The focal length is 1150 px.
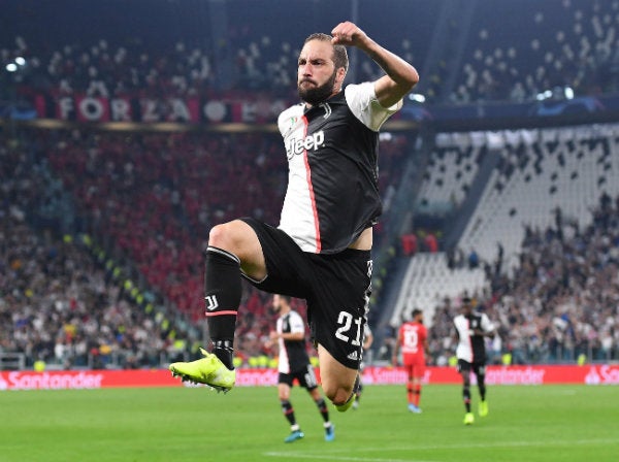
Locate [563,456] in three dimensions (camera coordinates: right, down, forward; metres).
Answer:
(3.56, 3.16, 16.08)

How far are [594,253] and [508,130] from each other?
862 cm

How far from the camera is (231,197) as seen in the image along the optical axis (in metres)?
50.8

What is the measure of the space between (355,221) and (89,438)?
1318 cm

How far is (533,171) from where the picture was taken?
52031 mm

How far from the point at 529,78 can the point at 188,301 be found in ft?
63.6

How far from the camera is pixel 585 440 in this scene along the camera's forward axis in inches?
730

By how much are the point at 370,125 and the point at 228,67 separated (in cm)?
4692

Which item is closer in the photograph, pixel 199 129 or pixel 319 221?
pixel 319 221

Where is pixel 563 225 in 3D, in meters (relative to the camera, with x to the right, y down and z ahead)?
(10.80, -0.24, 48.78)

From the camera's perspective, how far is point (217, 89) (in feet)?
172

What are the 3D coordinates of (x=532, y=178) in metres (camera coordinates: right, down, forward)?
(10.06, -2.35, 51.75)

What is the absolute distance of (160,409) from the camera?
27.6m

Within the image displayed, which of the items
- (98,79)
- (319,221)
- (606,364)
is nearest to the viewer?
(319,221)

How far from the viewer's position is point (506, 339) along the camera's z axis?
42406 millimetres

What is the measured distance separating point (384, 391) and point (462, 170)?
60.9 ft

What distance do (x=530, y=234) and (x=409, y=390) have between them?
2415 cm

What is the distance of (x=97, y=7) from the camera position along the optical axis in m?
53.4

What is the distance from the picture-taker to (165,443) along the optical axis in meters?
18.5

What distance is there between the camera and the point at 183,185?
50875 millimetres

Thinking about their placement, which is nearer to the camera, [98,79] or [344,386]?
[344,386]

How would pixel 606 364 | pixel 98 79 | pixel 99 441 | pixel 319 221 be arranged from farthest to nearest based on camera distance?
pixel 98 79
pixel 606 364
pixel 99 441
pixel 319 221

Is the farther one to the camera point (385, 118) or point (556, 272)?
point (556, 272)
